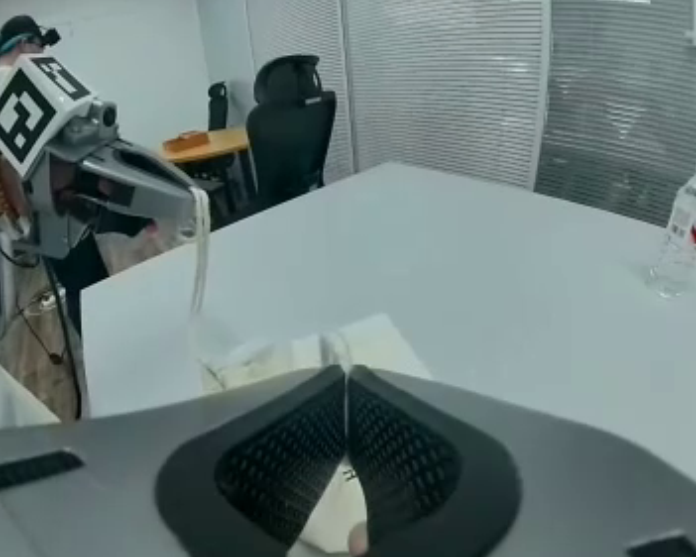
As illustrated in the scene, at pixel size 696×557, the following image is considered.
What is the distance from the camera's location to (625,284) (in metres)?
0.396

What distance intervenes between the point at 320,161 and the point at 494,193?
78.7 cm

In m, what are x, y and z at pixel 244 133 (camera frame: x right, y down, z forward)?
(-0.772, -1.048, 1.980)

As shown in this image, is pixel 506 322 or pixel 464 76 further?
pixel 464 76

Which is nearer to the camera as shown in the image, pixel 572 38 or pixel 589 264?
pixel 589 264

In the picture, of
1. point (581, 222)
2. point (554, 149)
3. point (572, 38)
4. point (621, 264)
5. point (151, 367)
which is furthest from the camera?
point (554, 149)

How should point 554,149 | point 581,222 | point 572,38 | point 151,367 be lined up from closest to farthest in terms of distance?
1. point 151,367
2. point 581,222
3. point 572,38
4. point 554,149

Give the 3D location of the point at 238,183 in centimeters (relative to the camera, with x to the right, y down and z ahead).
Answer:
(-108.2, -91.5, 275.5)

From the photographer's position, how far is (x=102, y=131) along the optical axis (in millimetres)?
197

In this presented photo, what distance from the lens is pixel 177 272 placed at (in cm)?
56.1

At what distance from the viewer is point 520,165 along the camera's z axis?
1.140 metres

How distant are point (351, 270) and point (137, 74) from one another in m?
3.563

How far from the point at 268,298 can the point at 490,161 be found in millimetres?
1229

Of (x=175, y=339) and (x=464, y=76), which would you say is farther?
(x=464, y=76)

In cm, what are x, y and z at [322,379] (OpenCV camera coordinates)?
(-0.9, 3.6, 10.5)

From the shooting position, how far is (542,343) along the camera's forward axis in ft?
1.143

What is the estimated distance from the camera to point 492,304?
0.410 meters

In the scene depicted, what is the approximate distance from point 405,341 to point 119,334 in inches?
17.54

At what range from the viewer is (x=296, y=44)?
1.657 metres

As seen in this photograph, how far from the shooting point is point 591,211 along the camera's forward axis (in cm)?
59.7

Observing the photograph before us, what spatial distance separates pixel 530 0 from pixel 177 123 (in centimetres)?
345.4

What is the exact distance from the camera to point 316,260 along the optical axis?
55.3 cm

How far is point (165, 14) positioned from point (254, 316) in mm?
3763
